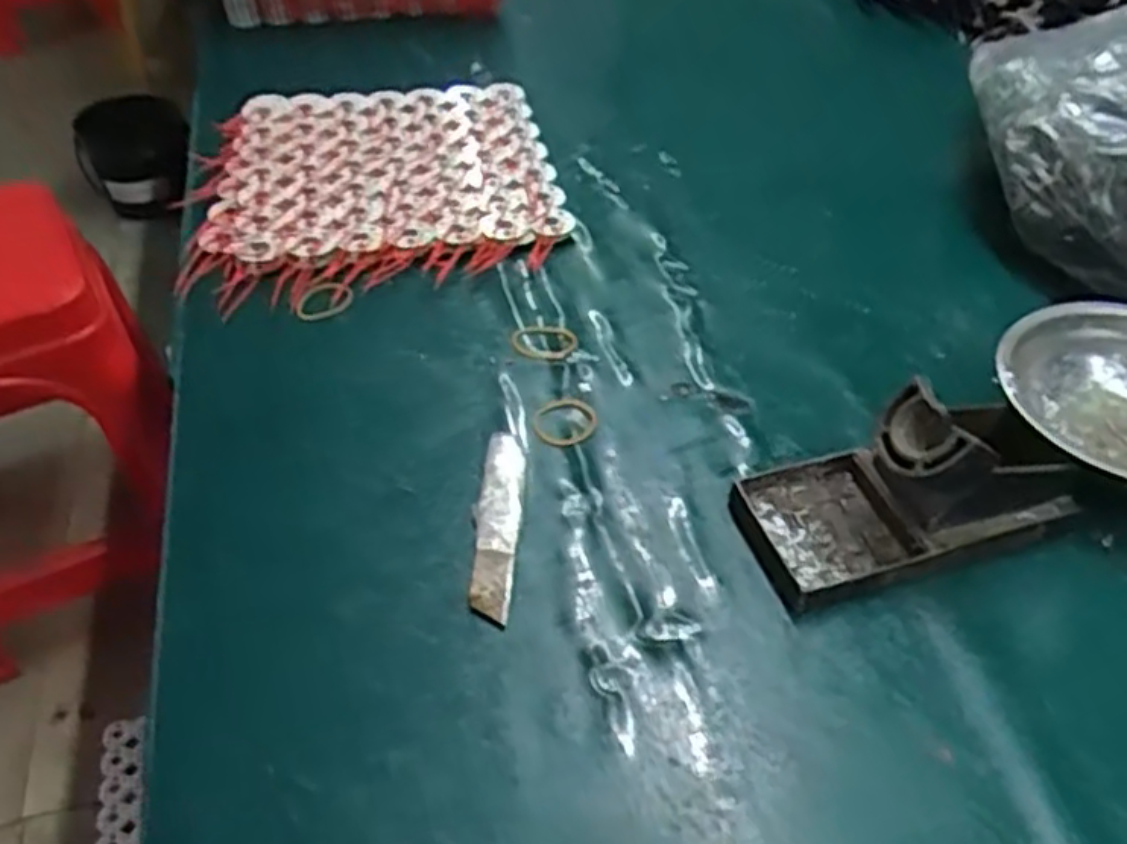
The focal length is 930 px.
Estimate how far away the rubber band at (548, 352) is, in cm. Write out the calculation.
Endpoints: (510, 342), (578, 342)
Physical span ≈ 3.9 cm
Span in the image = 578 − 510 = 68 px
Distance = focal length × physical span / span in the image = 930 × 3.9 / 68 = 53.3 cm
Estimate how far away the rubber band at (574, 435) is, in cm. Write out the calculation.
Endpoints: (532, 422), (597, 422)
Physical span ≈ 3.5 cm
Span in the image = 597 − 532 = 65 px
Distance = focal length × physical span / span in the image = 930 × 3.5 / 65 = 50.1 cm
